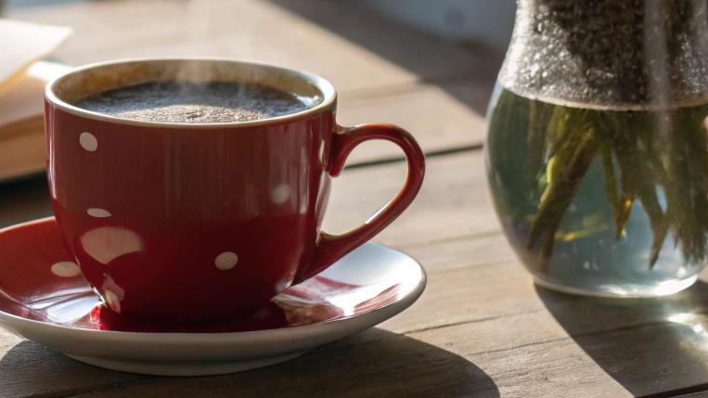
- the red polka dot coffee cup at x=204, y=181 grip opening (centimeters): 8
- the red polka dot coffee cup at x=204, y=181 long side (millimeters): 114
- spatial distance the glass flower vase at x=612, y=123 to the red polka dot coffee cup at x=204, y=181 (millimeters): 147
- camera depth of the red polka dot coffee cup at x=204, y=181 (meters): 0.71
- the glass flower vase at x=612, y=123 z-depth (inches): 30
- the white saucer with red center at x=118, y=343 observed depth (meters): 0.71
